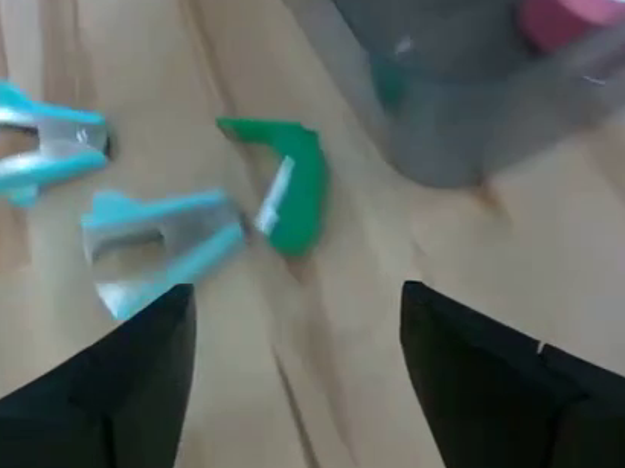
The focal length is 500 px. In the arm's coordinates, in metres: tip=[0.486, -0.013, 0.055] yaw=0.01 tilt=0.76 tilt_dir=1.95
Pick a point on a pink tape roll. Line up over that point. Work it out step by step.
Pink tape roll: pixel (573, 5)
Spot straight below the gripper: (351, 342)
Error right in the picture ≈ 0.075 m
Error up in the picture ≈ 0.091 m
Picture right, in the arm's axes = (cos(yaw), sin(yaw)) = (cos(0.01), sin(0.01)) = (1.000, 0.010)
Picture up, in the arm's axes = (-sin(yaw), cos(yaw)) = (-0.010, 1.000)
Move = error right · picture right + error up · picture up = 0.075 · (1.000, 0.010) + 0.091 · (-0.010, 1.000) = (0.074, 0.092) m
New position = tip + move = (0.486, -0.013) + (0.074, 0.092) = (0.560, 0.079) m
Length of the move = √(0.074² + 0.092²) = 0.118 m
Lined up before the move (within 0.02 m)? 0.118 ≥ 0.02, so no
